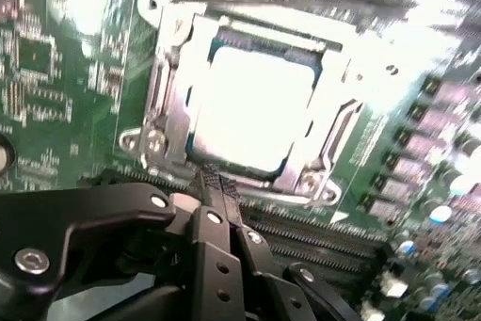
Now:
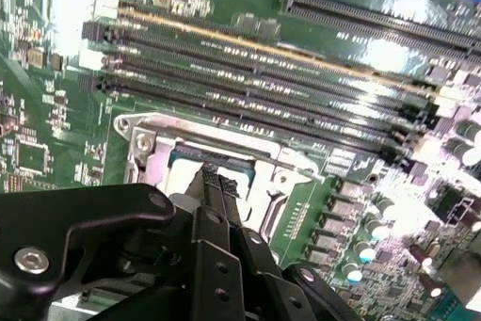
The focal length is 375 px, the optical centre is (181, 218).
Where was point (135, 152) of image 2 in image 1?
[165, 42]
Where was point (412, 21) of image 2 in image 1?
out of view
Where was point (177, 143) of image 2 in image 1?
[221, 28]
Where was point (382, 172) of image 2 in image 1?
out of view
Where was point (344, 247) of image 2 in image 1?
[427, 177]
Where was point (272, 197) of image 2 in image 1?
[341, 106]
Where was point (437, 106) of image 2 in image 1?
out of view
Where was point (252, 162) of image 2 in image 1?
[319, 54]
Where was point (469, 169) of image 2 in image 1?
out of view
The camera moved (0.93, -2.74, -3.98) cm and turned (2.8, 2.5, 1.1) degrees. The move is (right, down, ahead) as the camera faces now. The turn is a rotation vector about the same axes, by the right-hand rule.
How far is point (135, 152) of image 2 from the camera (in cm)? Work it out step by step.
In image 1: (165, 42)
Lens distortion: small
Without the rotation = (165, 42) rotated by (-2.8, -2.5, -1.1) degrees = (146, 64)
Parallax in y = 64 − 152 = -88 px
Pixels from centre = 64 − 218 = -154 px
Depth = (focal length × move down − pixels from centre × move ahead) ÷ parallax = (375 × (-2.74) − (-154) × (-3.98)) ÷ (-88) = (-1027.5 − 612.92) ÷ (-88) = -1640.42 ÷ (-88) = 18.6 cm
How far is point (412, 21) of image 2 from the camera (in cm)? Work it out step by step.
In image 1: out of view, so can't triangulate
Depth by eye ≈ 14.4 cm
